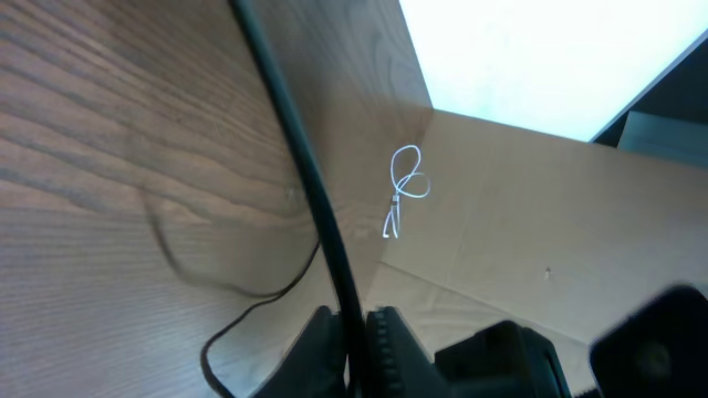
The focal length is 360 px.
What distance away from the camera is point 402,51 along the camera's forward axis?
583mm

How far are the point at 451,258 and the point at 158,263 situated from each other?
696 mm

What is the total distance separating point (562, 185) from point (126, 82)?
827 mm

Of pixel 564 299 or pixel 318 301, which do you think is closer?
pixel 318 301

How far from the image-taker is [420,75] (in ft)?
2.38

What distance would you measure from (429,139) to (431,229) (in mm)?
225

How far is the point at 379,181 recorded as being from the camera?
2.307 ft

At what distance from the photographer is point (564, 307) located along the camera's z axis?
0.76 m

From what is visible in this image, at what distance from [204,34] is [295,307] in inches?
15.43

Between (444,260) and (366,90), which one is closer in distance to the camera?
(366,90)

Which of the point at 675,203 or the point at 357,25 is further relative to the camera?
the point at 675,203

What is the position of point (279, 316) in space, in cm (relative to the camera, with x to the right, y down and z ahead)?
(-10.4, 15.8, 48.3)

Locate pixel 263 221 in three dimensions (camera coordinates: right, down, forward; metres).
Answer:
(-0.097, 0.023, 0.377)

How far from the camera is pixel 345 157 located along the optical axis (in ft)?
1.69

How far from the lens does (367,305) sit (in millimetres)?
898

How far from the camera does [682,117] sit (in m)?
0.66

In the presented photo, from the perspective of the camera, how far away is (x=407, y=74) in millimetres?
643

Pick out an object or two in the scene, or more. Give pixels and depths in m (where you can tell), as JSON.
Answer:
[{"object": "tan board", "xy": [531, 210], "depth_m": 0.802}, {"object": "black cable", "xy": [295, 139]}]
